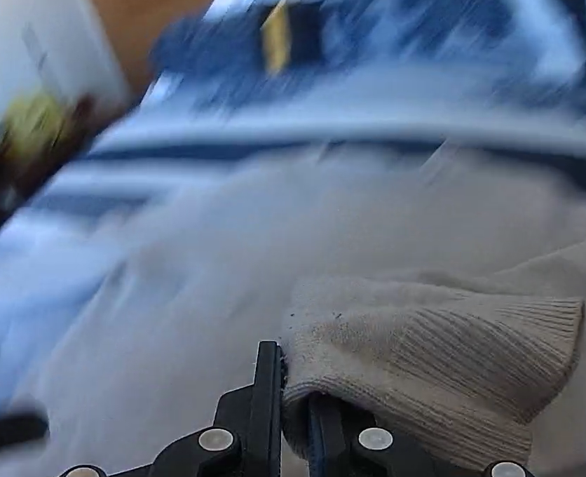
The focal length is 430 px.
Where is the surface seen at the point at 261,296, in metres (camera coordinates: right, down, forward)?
(-0.028, 0.051, 0.377)

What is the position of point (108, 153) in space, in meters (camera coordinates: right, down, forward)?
(-0.383, -0.177, 0.825)

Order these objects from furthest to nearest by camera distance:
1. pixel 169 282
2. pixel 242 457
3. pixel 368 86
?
pixel 368 86 → pixel 169 282 → pixel 242 457

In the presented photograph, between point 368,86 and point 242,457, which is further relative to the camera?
point 368,86

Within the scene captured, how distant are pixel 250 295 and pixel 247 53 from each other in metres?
0.715

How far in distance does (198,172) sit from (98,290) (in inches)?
9.71

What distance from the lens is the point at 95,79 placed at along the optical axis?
2.231 meters

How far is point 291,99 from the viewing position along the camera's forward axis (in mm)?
746

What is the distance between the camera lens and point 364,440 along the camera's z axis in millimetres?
79

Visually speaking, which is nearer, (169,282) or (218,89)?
(169,282)

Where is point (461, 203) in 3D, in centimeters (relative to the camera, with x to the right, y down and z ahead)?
(16.7, -3.4, 40.4)

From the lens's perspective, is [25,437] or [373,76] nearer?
[25,437]

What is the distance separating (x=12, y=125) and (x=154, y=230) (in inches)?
53.63

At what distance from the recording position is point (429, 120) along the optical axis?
557 millimetres

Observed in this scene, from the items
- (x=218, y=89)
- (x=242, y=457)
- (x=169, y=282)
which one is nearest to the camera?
(x=242, y=457)

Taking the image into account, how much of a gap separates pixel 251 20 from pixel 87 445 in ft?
2.924

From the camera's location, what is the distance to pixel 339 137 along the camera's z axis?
0.579 meters

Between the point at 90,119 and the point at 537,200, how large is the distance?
1.882 m

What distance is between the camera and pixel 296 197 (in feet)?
1.549

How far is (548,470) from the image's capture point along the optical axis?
0.199 metres

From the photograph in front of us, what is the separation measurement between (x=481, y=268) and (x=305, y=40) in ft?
2.271

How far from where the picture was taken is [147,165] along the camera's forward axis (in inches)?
27.69

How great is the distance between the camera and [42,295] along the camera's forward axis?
475 mm
